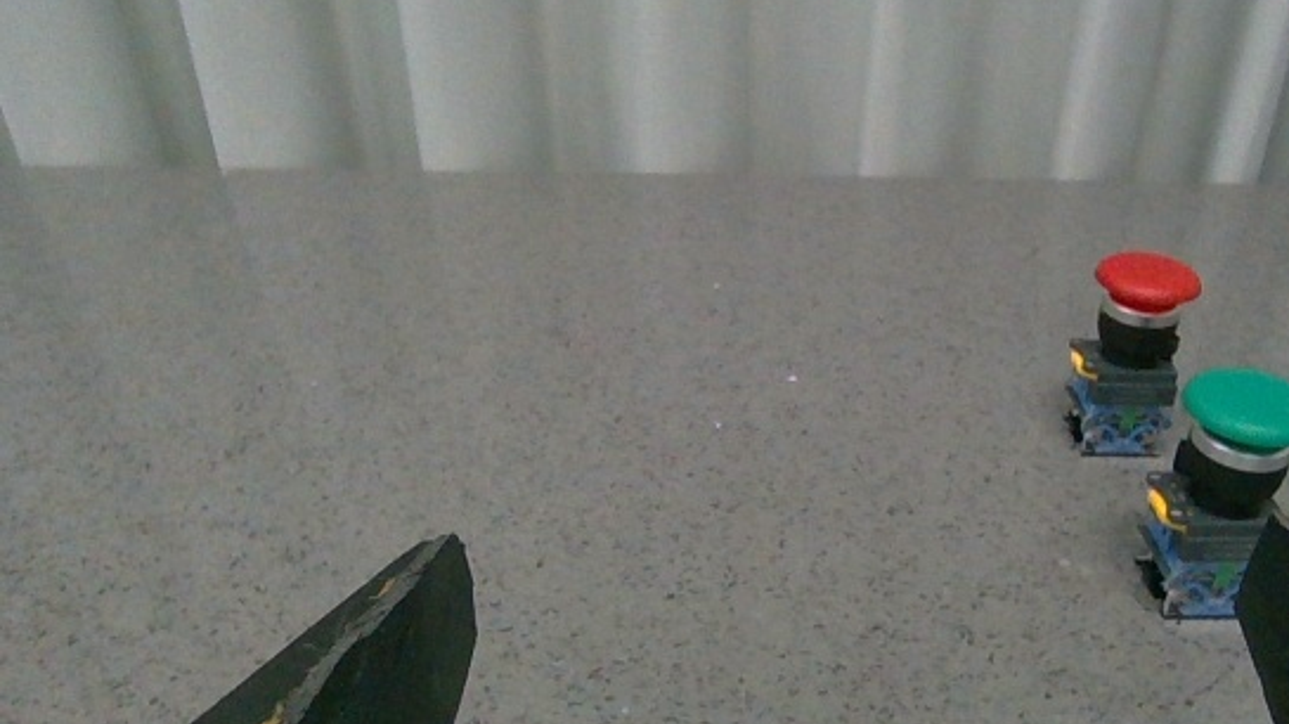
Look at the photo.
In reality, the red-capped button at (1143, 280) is 3.6 cm wide.
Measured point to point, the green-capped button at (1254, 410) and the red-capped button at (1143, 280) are 9.0 cm apart.
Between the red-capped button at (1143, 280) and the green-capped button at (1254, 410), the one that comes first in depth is the green-capped button.
